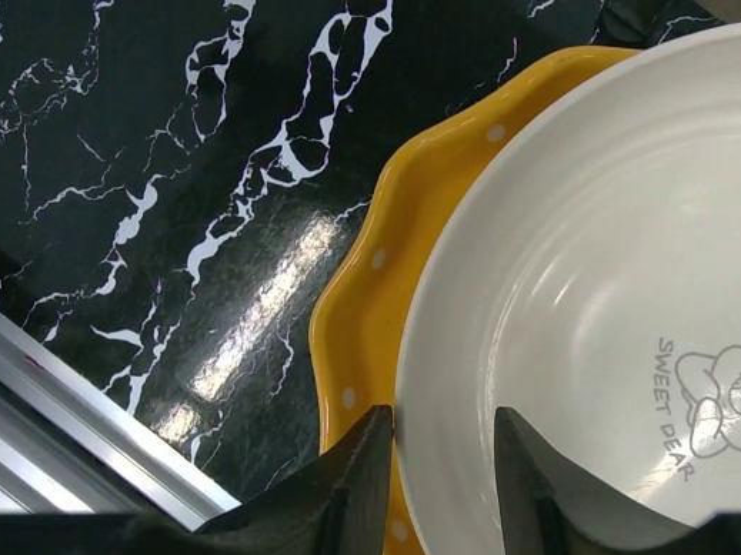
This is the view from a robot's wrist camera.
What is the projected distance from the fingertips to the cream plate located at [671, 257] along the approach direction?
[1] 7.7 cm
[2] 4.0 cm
2
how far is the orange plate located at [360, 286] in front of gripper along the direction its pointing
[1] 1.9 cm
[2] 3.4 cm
2
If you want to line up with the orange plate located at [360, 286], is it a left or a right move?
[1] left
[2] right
1
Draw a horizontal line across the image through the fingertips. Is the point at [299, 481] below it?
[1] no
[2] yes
2
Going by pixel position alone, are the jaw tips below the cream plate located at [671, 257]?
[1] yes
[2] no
1
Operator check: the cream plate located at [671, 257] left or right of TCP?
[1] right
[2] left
1
